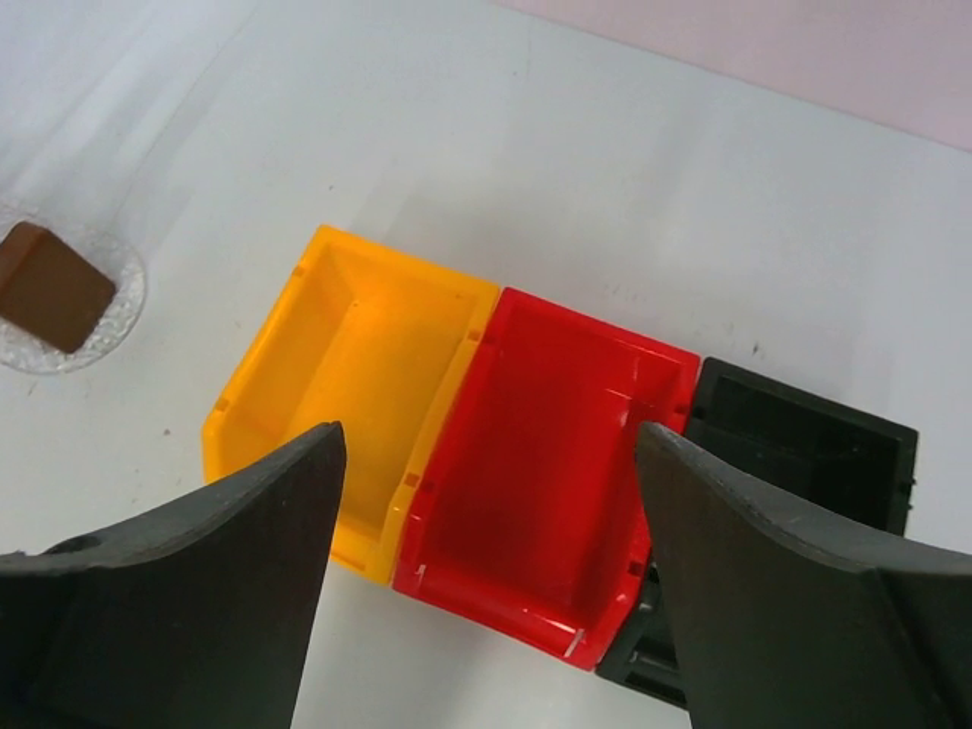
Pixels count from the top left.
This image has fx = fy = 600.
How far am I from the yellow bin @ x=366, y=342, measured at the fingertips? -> 28.5 cm
